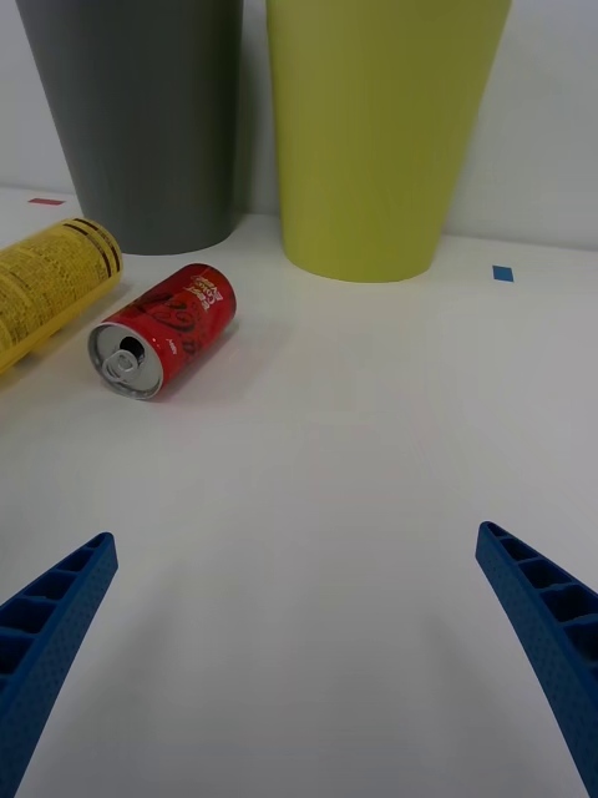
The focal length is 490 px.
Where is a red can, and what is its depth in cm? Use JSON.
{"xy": [150, 342], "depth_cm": 27.9}
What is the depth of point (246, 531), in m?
0.231
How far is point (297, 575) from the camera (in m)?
0.213
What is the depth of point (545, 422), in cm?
30.5
